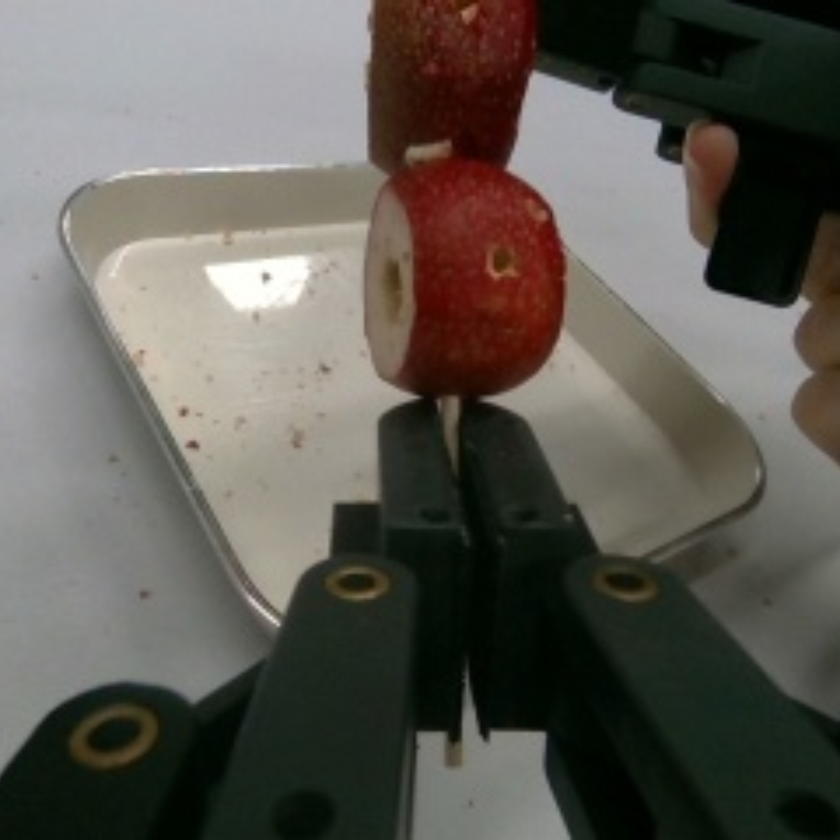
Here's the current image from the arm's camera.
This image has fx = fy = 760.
Is the red cored fruit at column 463, row 271's width under 5.8 cm? Yep
Which is further off, the tray at column 215, row 253 or the red cored fruit at column 463, row 271? The tray
